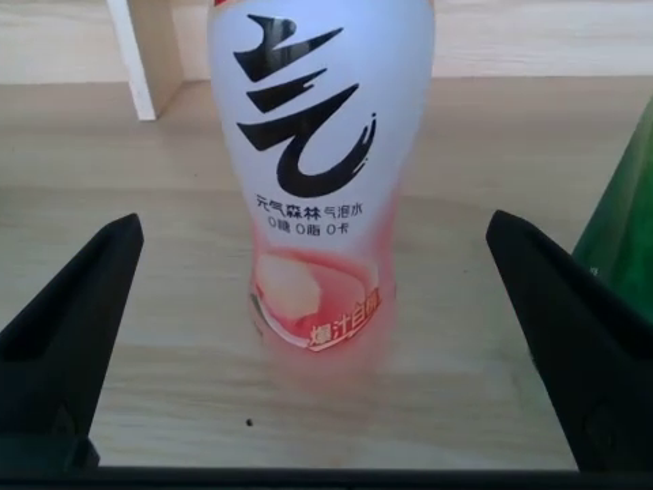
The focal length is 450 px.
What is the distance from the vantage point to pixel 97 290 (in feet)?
0.288

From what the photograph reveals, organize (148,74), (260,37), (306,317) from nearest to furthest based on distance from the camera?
(260,37), (306,317), (148,74)

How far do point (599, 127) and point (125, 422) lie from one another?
14.52 inches

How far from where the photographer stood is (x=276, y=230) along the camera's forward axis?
14.5 centimetres

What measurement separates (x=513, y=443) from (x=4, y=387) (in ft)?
0.575

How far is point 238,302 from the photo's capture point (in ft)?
0.741

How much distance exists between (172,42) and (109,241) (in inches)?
14.52

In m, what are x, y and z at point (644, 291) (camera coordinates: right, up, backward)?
(0.099, -0.015, -0.147)

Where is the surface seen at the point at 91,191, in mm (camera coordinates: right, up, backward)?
(-168, 39, -303)

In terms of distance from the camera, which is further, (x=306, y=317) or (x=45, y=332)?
(x=306, y=317)

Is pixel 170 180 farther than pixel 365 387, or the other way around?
pixel 170 180

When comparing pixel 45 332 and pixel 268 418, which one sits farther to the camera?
pixel 268 418

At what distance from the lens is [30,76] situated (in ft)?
1.481

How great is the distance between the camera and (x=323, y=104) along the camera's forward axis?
11.1 cm

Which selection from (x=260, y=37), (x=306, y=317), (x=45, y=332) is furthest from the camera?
(x=306, y=317)

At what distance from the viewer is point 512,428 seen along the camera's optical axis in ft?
0.599

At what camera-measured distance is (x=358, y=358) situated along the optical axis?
0.671 ft

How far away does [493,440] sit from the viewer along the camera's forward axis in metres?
0.179

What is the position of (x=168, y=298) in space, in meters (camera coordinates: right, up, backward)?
(-0.084, -0.029, -0.228)

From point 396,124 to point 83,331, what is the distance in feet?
0.302

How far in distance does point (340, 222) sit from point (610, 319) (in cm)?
7.4

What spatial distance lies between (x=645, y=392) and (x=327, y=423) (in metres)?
0.128

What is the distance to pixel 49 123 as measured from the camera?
384 millimetres
